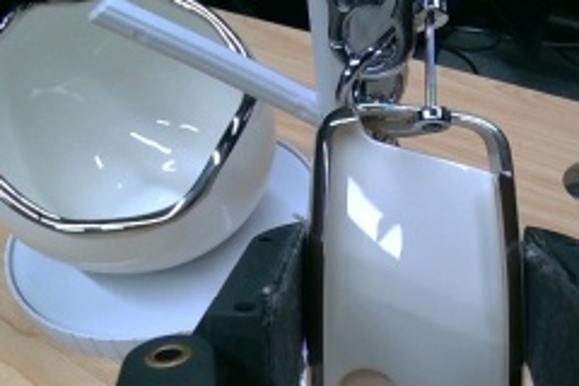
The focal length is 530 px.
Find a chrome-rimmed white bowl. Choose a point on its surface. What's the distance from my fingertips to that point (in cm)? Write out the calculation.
Where the fingertips would meet: pixel (412, 281), depth ≈ 11.2 cm
Chrome-rimmed white bowl: pixel (117, 148), depth ≈ 27.6 cm
Forward = object depth - fingertip depth = 27.6 - 11.2 = 16.4 cm
Right of the fingertips ≈ -14.3 cm
Down from the fingertips ≈ -6.0 cm
Total distance = sqrt(forward^2 + right^2 + down^2) = sqrt(16.4^2 + (-14.3)^2 + (-6.0)^2) = 22.6 cm
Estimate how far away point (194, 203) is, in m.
0.208
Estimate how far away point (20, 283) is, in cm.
25.7
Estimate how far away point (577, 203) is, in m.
0.306
